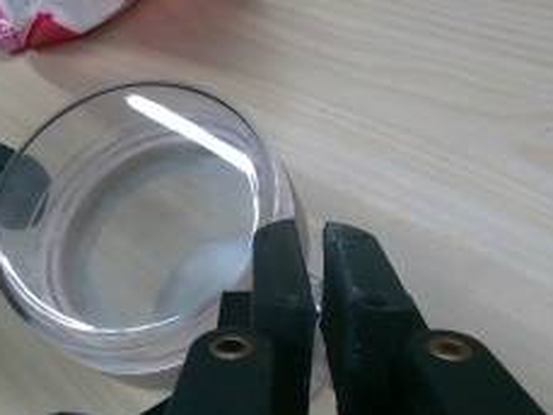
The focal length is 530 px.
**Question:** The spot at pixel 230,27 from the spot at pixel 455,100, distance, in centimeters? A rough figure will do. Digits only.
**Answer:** 14

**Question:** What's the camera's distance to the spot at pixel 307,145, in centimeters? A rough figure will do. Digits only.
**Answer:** 26

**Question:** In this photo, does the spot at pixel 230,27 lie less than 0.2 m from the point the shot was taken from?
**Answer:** no

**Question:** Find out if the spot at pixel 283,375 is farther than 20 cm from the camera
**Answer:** no

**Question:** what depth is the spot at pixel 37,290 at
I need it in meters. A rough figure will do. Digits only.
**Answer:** 0.13

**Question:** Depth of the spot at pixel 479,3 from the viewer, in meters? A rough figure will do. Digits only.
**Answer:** 0.28

